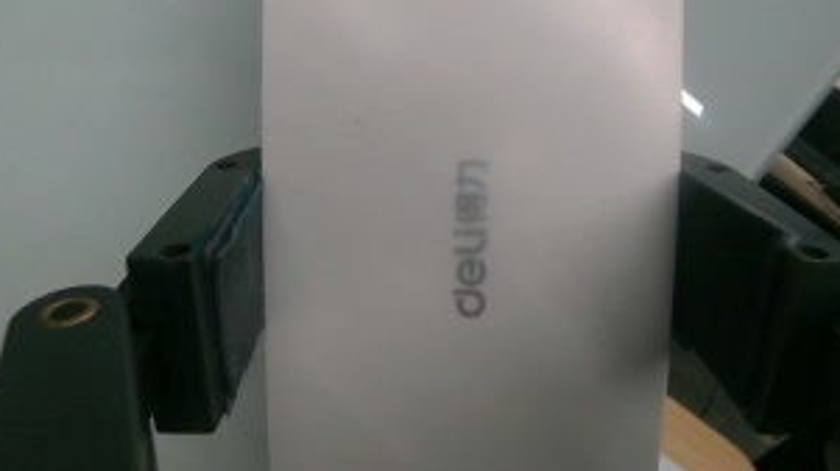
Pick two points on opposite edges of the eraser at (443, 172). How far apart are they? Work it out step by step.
Physical size ≈ 6.1 cm
Endpoints: (263, 172), (676, 172)
Size in pixels = 676 - 263 = 413 px
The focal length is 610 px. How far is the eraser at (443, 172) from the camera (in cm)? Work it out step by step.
Depth = focal length * physical size / size in pixels = 610 * 6.1 / 413 = 9.0 cm
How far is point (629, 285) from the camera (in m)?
0.09
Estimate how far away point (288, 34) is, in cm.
8.8
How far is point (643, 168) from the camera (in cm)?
9.0
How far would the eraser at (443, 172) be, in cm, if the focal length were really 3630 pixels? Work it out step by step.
Depth = focal length * physical size / size in pixels = 3630 * 6.1 / 413 = 53.6 cm
